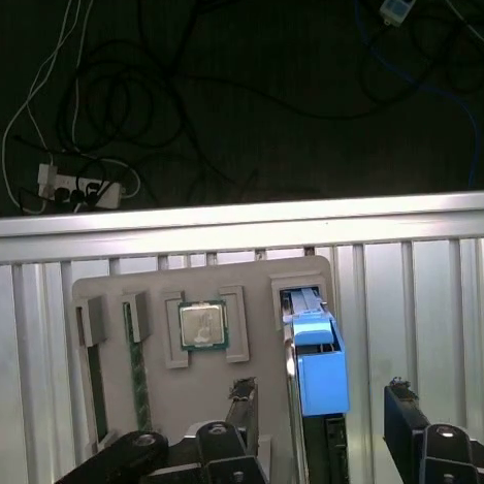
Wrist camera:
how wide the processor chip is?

My estimate is 3.6 cm.

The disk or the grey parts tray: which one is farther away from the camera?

The grey parts tray is deeper.

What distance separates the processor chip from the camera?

Looks like 31.1 cm.

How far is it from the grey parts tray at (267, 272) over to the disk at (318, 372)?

I get 15.6 cm.

